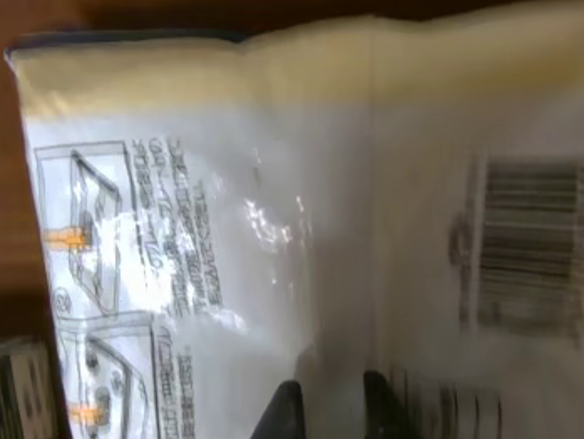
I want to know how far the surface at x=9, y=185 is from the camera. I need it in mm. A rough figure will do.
143 millimeters

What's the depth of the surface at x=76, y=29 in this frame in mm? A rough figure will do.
134 millimeters

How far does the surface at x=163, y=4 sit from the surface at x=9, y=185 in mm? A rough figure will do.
62 millimeters

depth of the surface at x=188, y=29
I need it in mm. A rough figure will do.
122 millimeters

